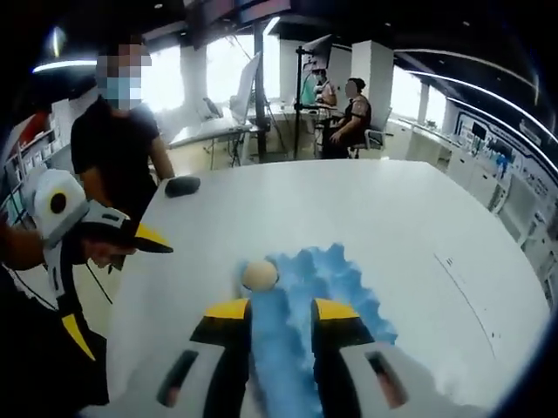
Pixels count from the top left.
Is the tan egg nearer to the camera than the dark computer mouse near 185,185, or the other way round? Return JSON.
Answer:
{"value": "tan egg"}
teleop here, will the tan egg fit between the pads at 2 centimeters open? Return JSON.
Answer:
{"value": false}
